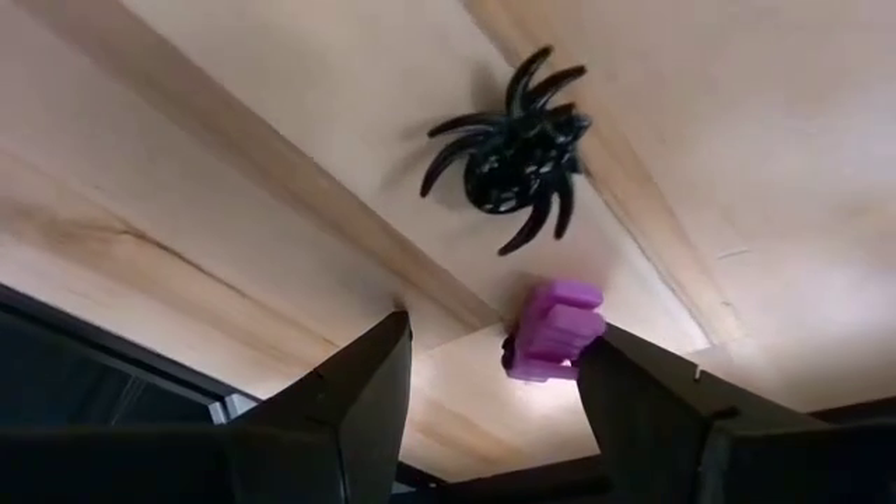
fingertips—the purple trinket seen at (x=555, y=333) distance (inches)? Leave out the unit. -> 0.7
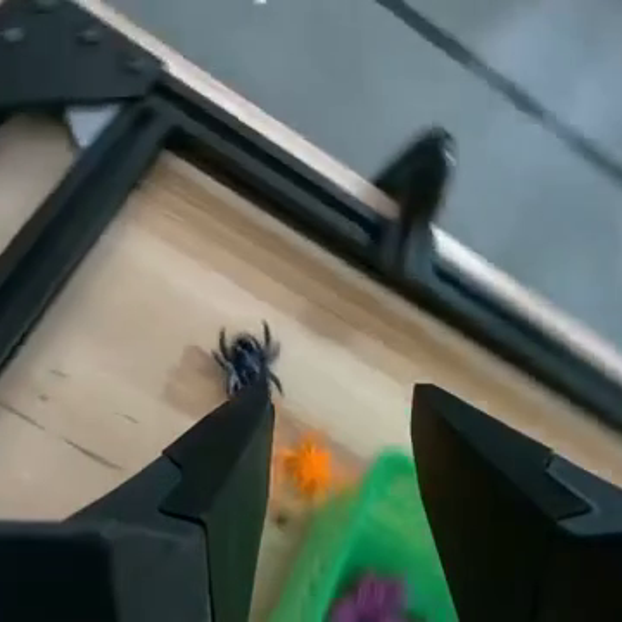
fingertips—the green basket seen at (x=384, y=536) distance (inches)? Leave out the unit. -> 4.8
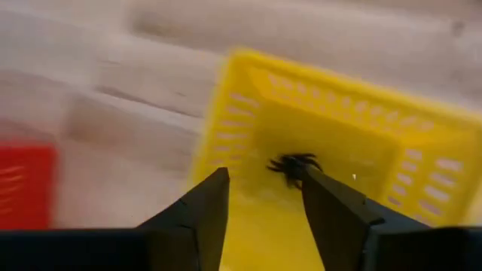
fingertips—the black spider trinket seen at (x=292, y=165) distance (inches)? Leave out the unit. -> 2.0
